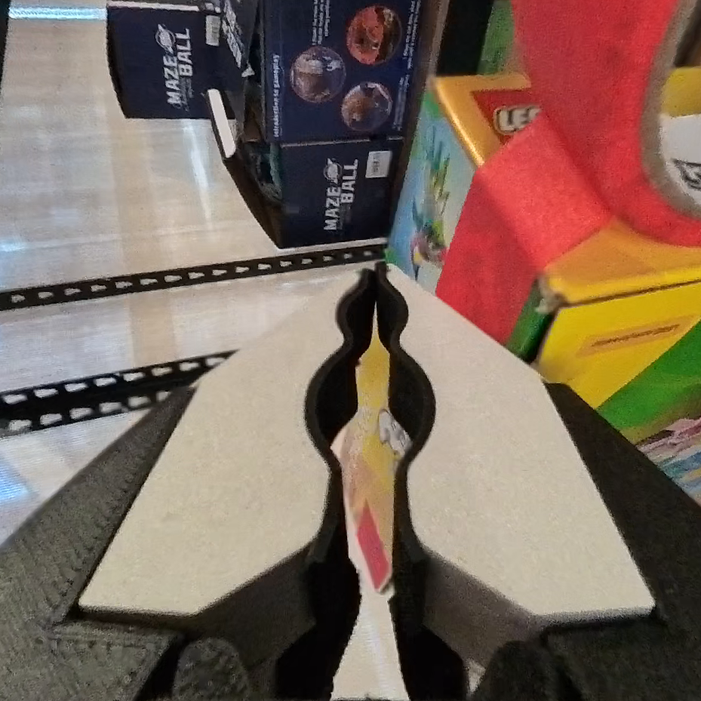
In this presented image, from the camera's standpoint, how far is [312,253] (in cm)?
85.9

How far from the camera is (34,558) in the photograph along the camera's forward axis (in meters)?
0.07

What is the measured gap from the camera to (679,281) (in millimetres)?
100

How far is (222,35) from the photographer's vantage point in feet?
2.45

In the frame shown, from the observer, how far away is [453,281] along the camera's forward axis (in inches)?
5.00

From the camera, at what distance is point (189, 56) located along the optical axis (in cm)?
87.8

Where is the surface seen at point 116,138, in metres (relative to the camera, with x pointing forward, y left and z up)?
(1.040, 0.395, 0.364)

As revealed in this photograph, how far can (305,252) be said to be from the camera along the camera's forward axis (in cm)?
86.8

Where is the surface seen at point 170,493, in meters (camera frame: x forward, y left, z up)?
(0.080, 0.023, -0.018)

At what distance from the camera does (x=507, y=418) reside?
89 mm

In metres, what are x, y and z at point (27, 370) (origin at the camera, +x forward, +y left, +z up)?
(0.715, 0.366, -0.020)

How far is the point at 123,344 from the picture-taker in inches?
29.48
